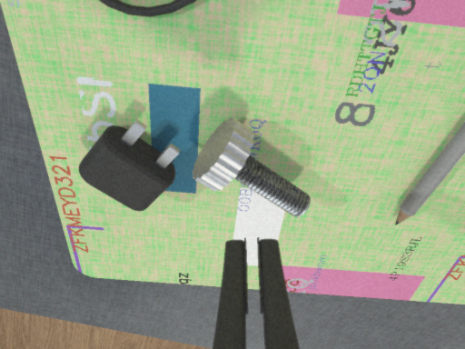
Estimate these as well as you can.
**Question:** How far is the plug @ (129, 166) from my fingertips in mm? Tell me briefly.
**Answer:** Around 89 mm, I'd say.

**Question:** Looking down the gripper's axis, how far ahead of the tips is the bolt @ (232, 157) in mm? Tell me briefly.
**Answer:** Roughly 52 mm ahead of the tips.

**Question:** Which is nearer to the fingers' tips: the spot at (443, 183) or the spot at (232, 209)? Tell me briefly.
**Answer:** The spot at (232, 209) is nearest.

**Question:** What's the forward offset of the pen @ (433, 175) from the fingertips along the tool axis in mm? Tell me briefly.
**Answer:** Roughly 78 mm ahead of the tips.

**Question:** What's the lateral misalignment of the pen @ (433, 175) relative to the jaws in mm? Tell me briefly.
**Answer:** 110 mm right, approximately.

**Question:** how far to the spot at (60, 163) from the fingertips
(Unit: mm) Tell me briefly.
**Answer:** The fingertips are 147 mm from the spot at (60, 163).

